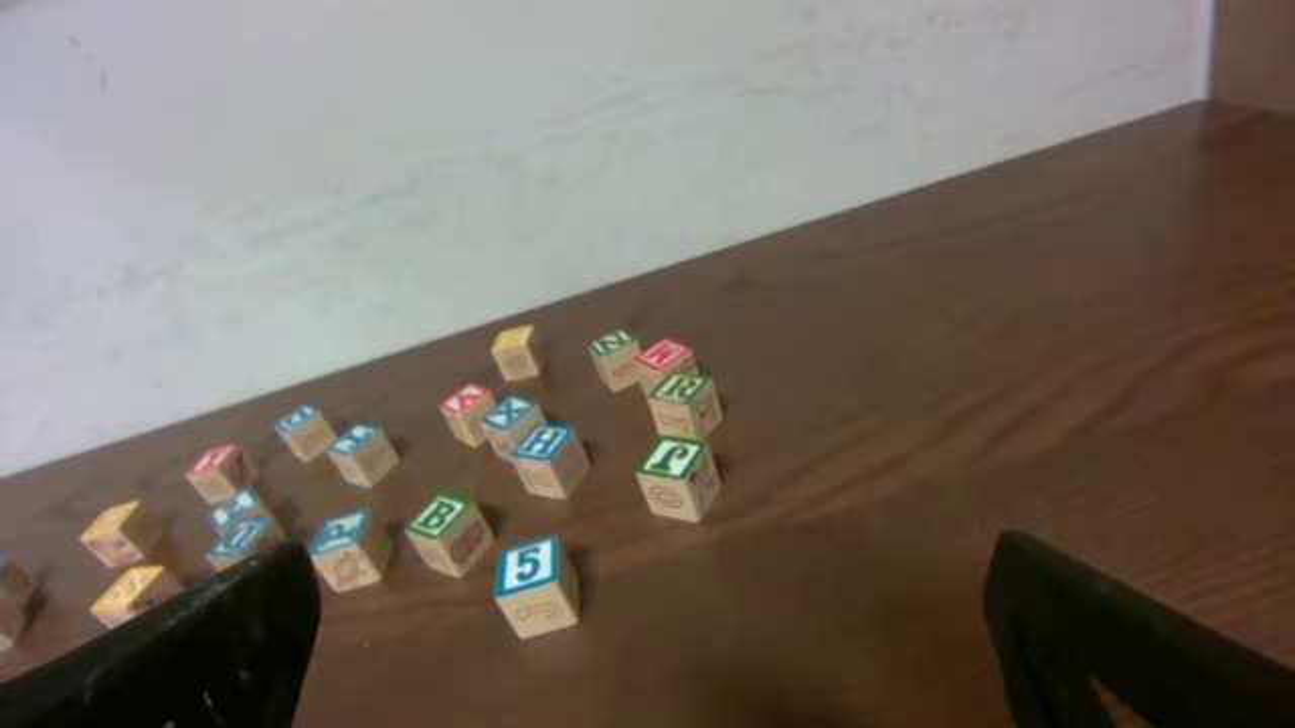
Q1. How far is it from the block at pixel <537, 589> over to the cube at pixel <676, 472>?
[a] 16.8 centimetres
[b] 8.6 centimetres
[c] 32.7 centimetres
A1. b

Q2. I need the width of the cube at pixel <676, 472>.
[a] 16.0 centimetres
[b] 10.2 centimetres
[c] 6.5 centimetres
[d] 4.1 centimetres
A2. d

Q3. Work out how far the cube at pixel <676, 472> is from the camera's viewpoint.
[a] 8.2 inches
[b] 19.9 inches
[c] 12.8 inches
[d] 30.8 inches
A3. c

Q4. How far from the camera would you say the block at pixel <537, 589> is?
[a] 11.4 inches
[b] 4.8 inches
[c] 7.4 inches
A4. a

